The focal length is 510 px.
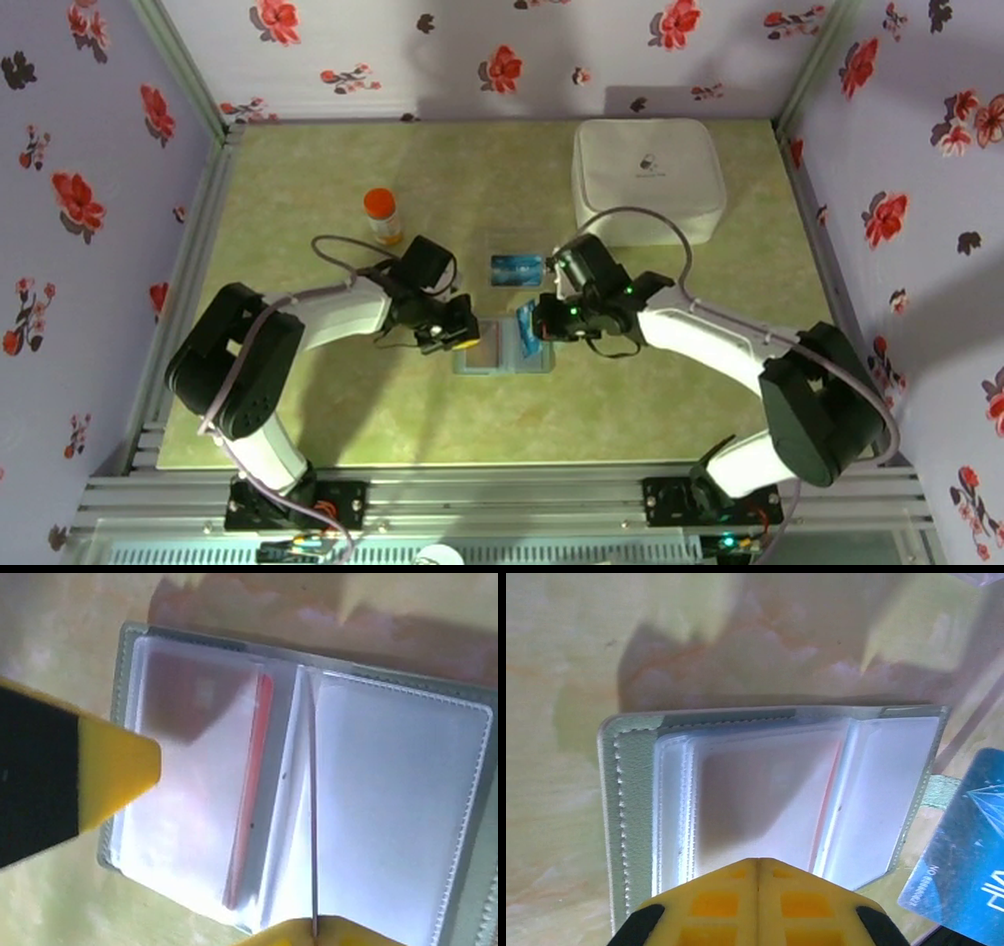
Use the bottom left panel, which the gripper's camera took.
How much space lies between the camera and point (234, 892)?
0.185 meters

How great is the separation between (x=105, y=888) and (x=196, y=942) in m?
0.054

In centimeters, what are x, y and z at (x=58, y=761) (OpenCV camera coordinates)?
(-5.3, 0.0, 15.0)

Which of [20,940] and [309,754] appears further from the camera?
[20,940]

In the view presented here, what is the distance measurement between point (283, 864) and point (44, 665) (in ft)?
0.504

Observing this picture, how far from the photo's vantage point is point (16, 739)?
144mm

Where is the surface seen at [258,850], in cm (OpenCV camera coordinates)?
(0.4, 3.1, 17.8)

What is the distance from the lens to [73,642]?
237 millimetres

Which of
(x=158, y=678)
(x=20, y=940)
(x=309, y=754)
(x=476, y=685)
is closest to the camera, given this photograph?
(x=476, y=685)

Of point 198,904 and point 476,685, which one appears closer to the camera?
point 476,685

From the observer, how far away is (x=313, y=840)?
16.5 cm

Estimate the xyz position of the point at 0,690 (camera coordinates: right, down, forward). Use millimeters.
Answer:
(-65, -18, 141)

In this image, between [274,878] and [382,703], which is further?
[274,878]

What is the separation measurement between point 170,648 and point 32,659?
0.100 meters

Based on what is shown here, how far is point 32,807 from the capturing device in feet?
0.489

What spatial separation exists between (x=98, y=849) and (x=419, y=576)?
0.174 m

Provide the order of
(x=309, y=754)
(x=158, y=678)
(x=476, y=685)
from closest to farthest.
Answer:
(x=476, y=685) → (x=309, y=754) → (x=158, y=678)

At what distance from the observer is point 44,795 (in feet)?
0.492

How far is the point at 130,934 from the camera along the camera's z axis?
0.234 m

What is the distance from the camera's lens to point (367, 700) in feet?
0.490

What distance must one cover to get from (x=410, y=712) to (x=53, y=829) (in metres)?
0.107

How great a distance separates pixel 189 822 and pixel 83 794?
0.157 ft

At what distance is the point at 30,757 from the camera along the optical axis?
14.7cm
